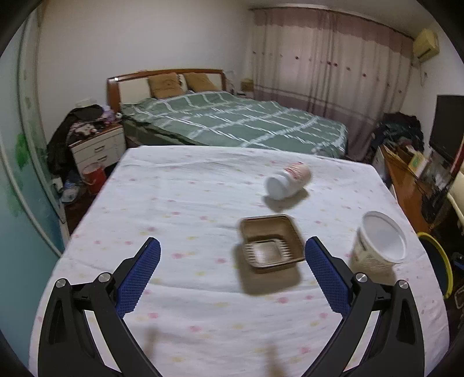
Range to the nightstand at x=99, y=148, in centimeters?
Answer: That's 134.0 cm.
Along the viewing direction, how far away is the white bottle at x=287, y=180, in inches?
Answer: Depth: 10.3 in.
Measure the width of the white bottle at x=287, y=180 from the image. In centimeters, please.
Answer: 4.4 cm
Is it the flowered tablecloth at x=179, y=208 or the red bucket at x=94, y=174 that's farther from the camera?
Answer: The red bucket sits farther back.
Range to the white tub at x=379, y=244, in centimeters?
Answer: That's 17.6 cm.
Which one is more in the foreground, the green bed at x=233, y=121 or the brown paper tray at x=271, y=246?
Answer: The nearer one is the brown paper tray.
